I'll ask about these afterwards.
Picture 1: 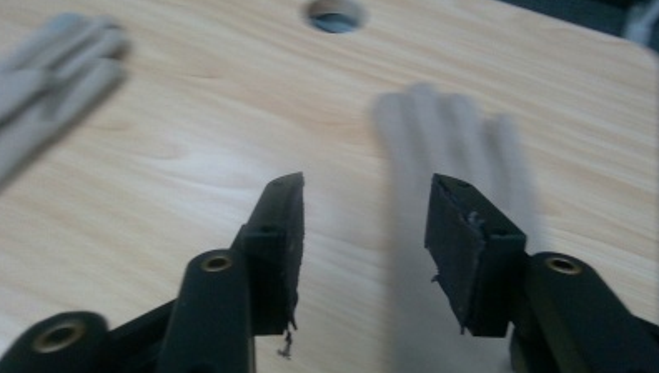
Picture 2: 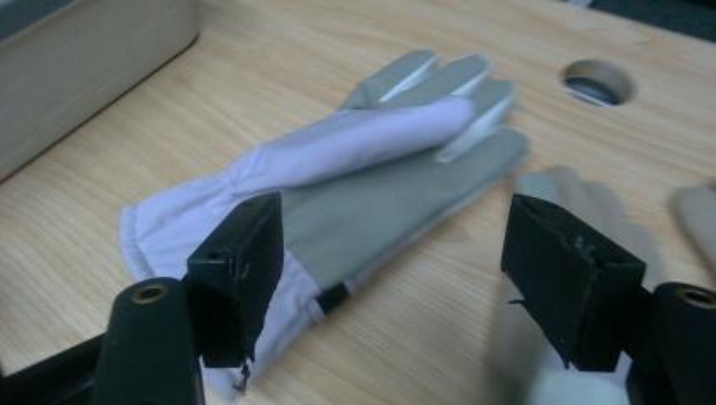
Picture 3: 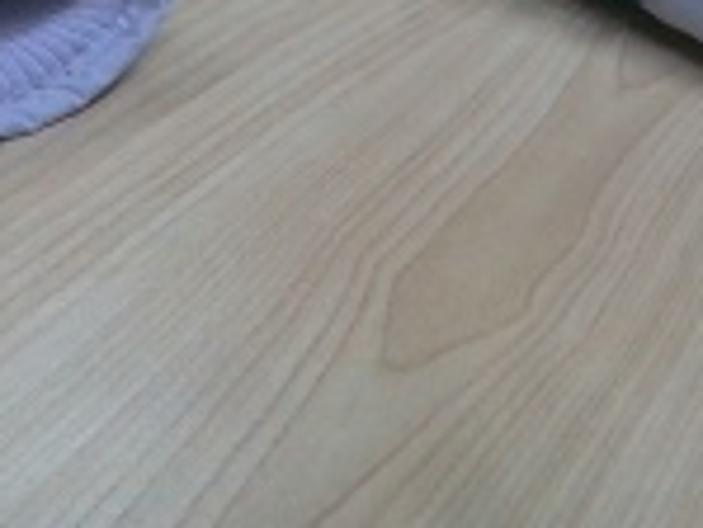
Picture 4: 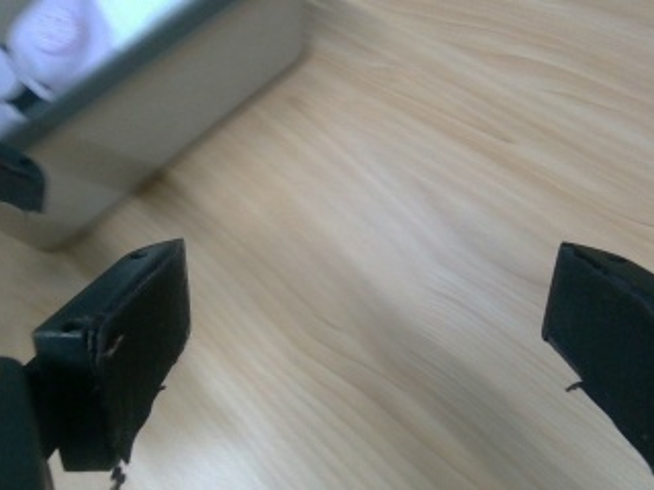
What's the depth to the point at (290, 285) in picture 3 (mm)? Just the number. 194
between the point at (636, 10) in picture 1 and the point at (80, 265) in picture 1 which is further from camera point at (636, 10) in picture 1
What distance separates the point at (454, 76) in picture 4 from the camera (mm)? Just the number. 300
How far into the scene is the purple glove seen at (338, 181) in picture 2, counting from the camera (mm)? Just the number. 201
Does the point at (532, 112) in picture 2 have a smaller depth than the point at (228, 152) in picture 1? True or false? False
